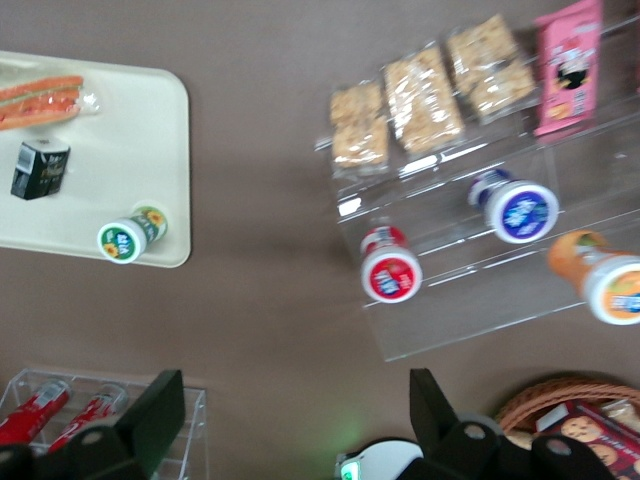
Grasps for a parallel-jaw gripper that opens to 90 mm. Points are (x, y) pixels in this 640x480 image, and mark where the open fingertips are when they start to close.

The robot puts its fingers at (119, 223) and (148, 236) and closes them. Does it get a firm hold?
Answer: No

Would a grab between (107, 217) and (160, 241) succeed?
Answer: Yes

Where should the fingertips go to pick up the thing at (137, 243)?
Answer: [[113, 210], [149, 258]]

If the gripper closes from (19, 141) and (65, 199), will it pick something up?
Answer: Yes

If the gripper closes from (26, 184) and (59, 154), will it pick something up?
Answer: No

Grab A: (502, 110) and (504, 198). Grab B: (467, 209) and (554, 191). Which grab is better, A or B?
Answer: B

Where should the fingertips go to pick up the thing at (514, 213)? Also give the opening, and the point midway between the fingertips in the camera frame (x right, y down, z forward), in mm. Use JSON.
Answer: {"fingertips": [[484, 237], [539, 171]], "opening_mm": 78, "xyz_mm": [179, -34, 367]}

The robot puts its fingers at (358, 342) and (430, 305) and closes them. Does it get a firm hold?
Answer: No

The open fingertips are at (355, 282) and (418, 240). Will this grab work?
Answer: Yes

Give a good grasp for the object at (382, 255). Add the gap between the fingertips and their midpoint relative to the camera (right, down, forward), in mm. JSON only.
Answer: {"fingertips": [[352, 273], [427, 257]], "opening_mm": 78, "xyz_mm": [66, 26, 396]}

